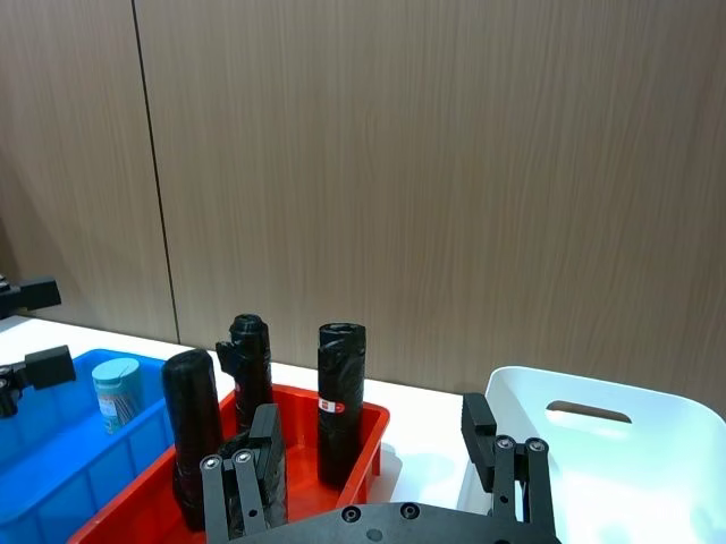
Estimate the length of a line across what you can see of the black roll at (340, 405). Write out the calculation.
Real span: about 4.1 cm
Edges: (319, 405), (361, 405)
Span in the image = 361 - 319 = 42 px
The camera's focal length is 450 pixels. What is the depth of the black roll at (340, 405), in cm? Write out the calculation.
Distance = focal length * real span / span in the image = 450 * 4.1 / 42 = 43.9 cm
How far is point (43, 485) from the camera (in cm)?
45.2
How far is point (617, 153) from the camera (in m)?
0.463
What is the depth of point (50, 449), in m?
0.500
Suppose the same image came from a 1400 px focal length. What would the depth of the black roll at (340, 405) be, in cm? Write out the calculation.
Distance = focal length * real span / span in the image = 1400 * 4.1 / 42 = 136.7 cm
